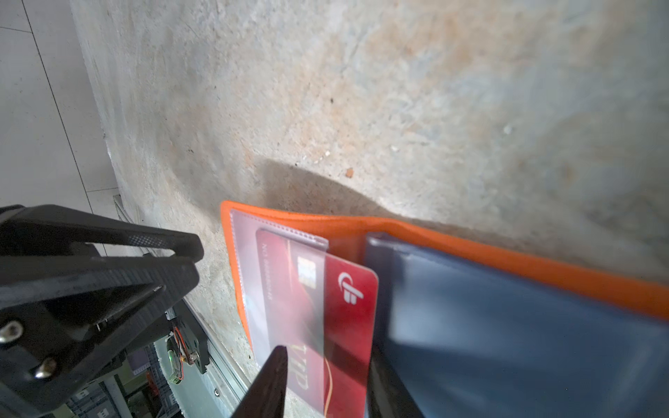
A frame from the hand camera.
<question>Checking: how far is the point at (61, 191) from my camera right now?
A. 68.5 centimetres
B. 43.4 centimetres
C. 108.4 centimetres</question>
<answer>B</answer>
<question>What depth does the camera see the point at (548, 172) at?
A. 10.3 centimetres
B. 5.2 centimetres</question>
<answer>B</answer>
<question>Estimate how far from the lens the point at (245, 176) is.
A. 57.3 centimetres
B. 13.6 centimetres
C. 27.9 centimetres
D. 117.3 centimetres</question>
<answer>B</answer>
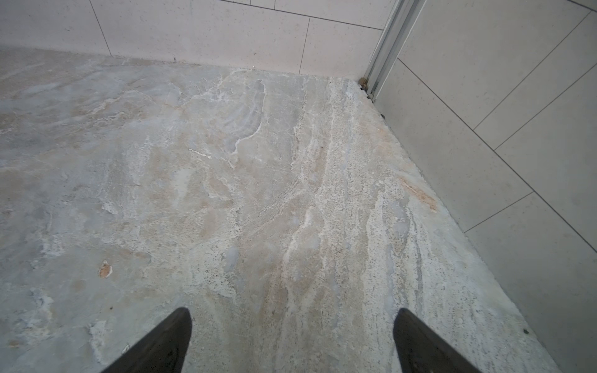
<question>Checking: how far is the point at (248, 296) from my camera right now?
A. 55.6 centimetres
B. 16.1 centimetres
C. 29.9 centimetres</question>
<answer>B</answer>
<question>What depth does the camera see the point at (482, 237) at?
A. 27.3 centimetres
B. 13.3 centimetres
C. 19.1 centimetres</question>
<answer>A</answer>
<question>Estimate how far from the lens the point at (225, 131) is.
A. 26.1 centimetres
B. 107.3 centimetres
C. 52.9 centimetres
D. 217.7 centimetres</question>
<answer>A</answer>
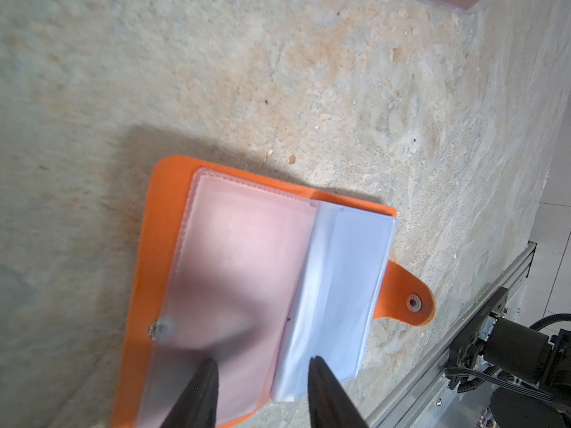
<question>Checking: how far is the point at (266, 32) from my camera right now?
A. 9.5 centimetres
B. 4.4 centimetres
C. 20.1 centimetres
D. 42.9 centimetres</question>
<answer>A</answer>
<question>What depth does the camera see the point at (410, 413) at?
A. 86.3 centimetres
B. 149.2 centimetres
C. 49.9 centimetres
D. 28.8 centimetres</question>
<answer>D</answer>
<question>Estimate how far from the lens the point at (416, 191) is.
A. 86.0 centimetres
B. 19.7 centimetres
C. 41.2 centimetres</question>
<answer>B</answer>
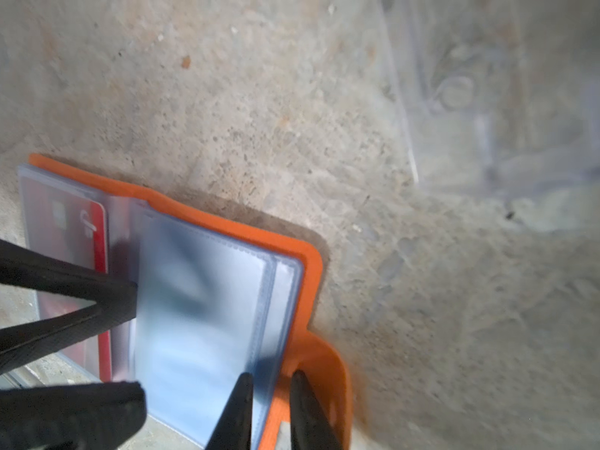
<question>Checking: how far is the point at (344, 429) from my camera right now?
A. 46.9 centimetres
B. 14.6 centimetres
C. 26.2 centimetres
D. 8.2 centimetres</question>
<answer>D</answer>
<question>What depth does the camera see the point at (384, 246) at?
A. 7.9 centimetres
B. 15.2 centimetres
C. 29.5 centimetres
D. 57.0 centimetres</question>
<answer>A</answer>
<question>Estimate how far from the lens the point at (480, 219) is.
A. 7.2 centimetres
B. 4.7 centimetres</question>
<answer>A</answer>
